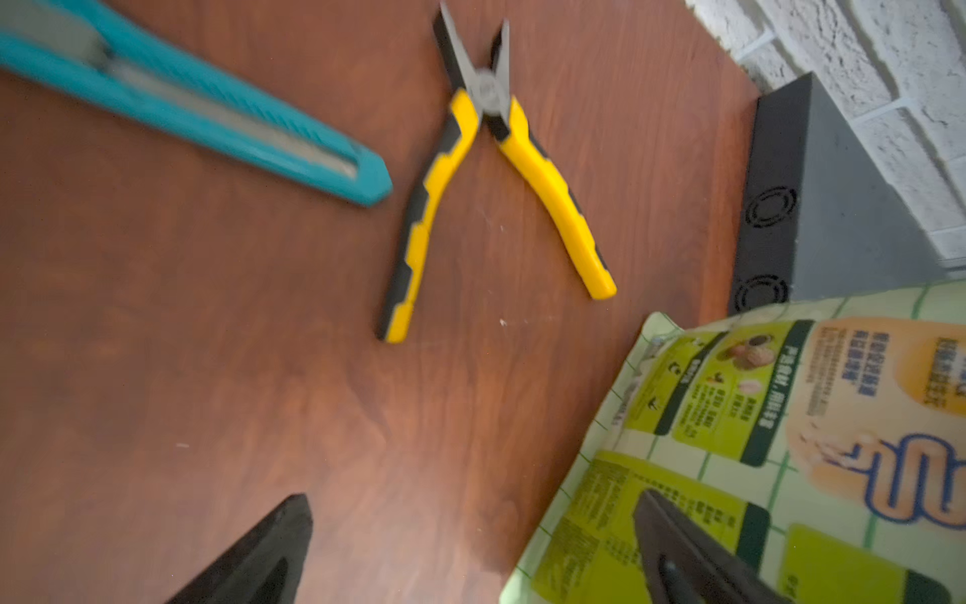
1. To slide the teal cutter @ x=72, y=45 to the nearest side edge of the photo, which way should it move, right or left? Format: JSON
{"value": "left"}
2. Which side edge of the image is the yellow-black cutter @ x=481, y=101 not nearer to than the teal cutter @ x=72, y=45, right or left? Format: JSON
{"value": "left"}
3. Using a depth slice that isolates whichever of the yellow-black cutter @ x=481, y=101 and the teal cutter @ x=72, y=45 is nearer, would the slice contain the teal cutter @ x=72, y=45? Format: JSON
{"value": "yes"}
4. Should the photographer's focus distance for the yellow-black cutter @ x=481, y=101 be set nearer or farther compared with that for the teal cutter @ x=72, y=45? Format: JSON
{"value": "farther"}
